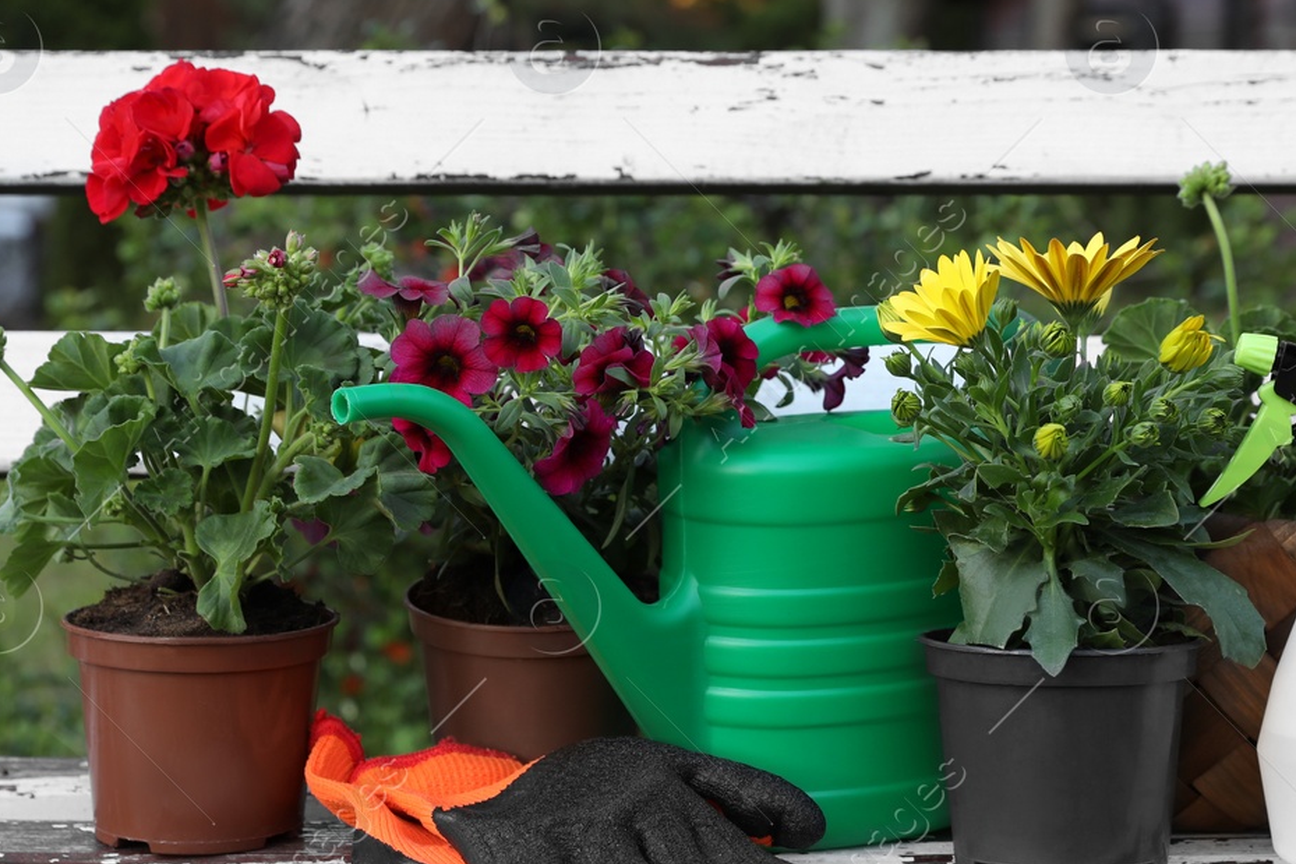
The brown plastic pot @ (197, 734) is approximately 0.11 m in width.
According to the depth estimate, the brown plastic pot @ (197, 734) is 1.42 m from the camera.
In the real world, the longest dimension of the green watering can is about 0.33 m.
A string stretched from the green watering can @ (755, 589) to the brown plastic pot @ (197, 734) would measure 0.28 m.
